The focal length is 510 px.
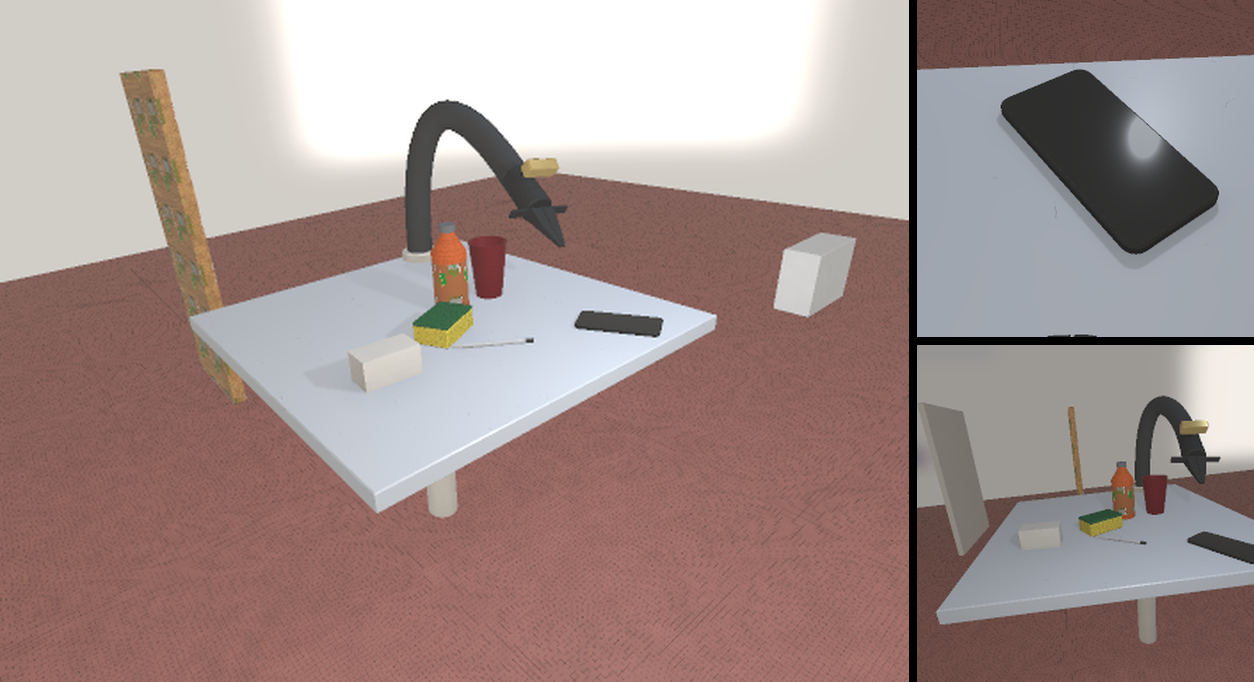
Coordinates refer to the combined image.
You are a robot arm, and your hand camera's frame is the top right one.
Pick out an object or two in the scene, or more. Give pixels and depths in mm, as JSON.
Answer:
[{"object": "phone", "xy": [1111, 158], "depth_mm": 306}]

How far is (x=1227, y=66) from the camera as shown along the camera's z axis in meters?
0.379

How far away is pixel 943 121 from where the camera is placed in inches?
13.37

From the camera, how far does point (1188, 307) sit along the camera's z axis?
9.83 inches

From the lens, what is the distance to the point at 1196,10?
190.7 centimetres

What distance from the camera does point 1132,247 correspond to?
0.872 feet

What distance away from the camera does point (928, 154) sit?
0.321 meters
